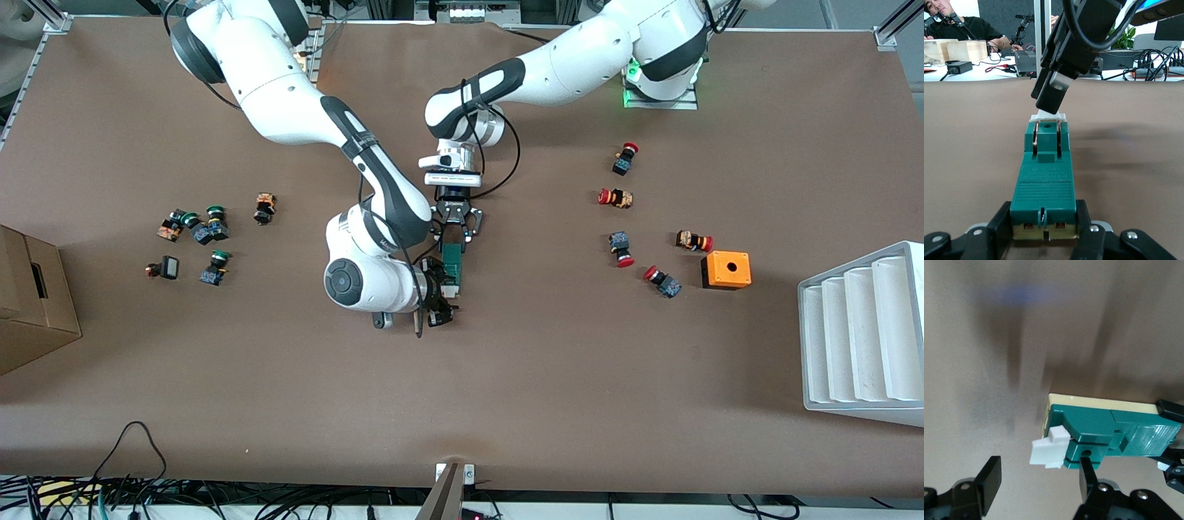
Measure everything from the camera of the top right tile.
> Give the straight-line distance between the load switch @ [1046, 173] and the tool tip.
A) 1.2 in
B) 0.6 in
A
